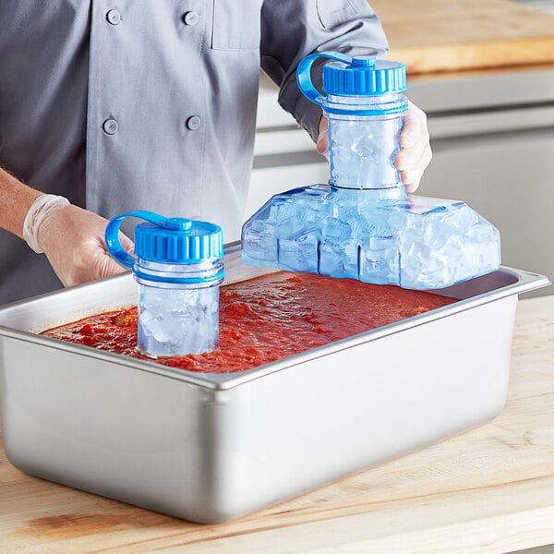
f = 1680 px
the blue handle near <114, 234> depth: 186 centimetres
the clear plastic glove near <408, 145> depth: 201 centimetres
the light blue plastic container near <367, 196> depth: 198 centimetres
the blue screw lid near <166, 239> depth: 174 centimetres
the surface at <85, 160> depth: 246 centimetres
